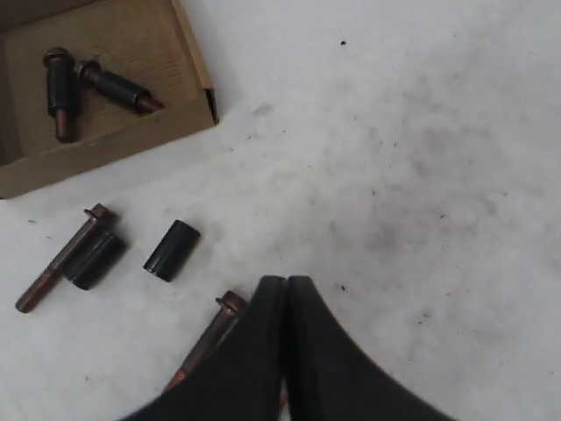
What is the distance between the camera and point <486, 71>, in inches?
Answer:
That's 12.2 inches.
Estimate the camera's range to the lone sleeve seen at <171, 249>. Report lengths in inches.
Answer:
Roughly 9.8 inches from the viewpoint.
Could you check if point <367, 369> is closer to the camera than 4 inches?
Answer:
Yep.
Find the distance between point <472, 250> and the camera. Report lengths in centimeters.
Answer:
25.8 centimeters from the camera.
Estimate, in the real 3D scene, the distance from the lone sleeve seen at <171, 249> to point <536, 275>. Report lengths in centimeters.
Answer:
Looks like 21.1 centimeters.
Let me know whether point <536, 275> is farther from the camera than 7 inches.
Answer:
Yep.
